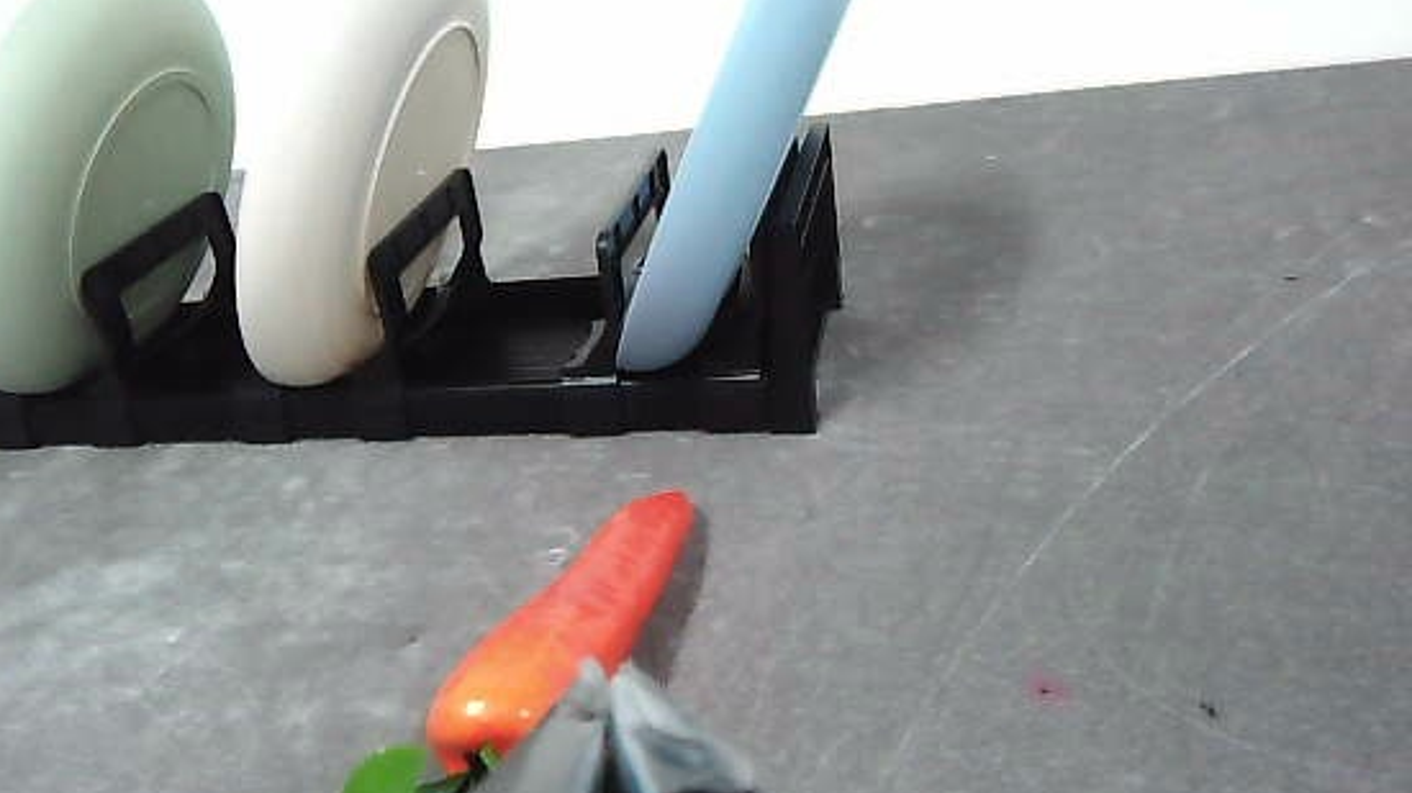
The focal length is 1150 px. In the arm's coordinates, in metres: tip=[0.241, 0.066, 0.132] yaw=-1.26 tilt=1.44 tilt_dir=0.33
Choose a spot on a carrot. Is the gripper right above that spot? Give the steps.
Carrot: pixel (568, 627)
Going straight down, the gripper lands: below the image
Offset right in the image ≈ -0.021 m
Offset up in the image ≈ 0.142 m
Image right, in the arm's axes = (cos(yaw), sin(yaw)) = (cos(-1.26), sin(-1.26)) = (0.306, -0.952)
Image up, in the arm's axes = (-sin(yaw), cos(yaw)) = (0.952, 0.306)
Move = offset right * image right + offset up * image up = -0.021 * (0.306, -0.952) + 0.142 * (0.952, 0.306) = (0.129, 0.063) m
Target = tip + move = (0.241, 0.066) + (0.129, 0.063) = (0.370, 0.129) m
Length of the move = sqrt(0.129^2 + 0.063^2) = 0.144 m
Lined up (within 0.02 m)? 0.144 >= 0.02, so no
